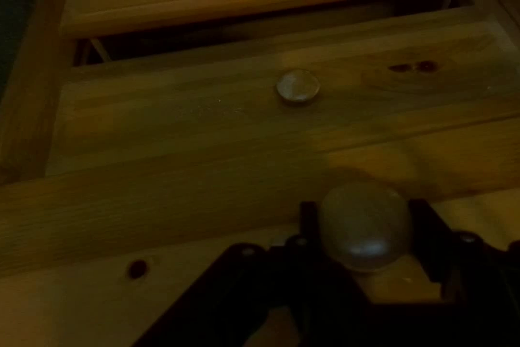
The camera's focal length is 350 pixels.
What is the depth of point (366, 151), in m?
0.20
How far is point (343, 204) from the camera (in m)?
0.16
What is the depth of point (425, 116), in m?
0.21
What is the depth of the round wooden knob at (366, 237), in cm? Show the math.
Real size ≈ 4.0 cm
Endpoints: (363, 182), (368, 271)
Size in the image = √((368 − 363)² + (271 − 182)²) = 89 px
Distance = focal length × real size ÷ size in the image = 350 × 4.0 ÷ 89 = 15.7 cm
